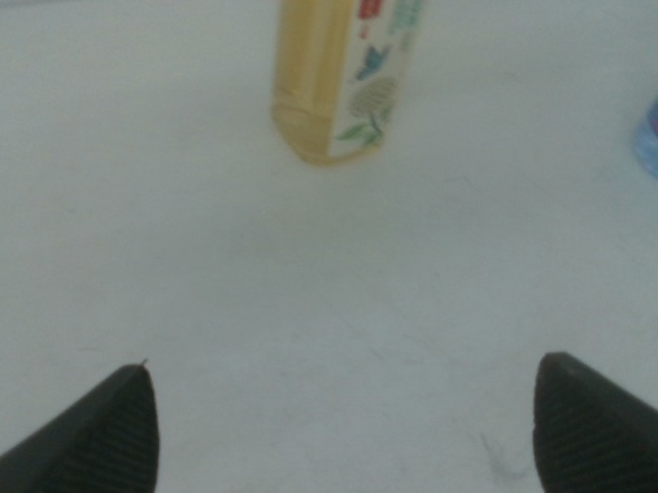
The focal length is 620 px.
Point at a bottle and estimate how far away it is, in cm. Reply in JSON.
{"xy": [346, 39], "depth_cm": 27.2}
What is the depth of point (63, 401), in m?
0.262
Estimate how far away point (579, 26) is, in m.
0.465
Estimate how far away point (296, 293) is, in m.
0.307
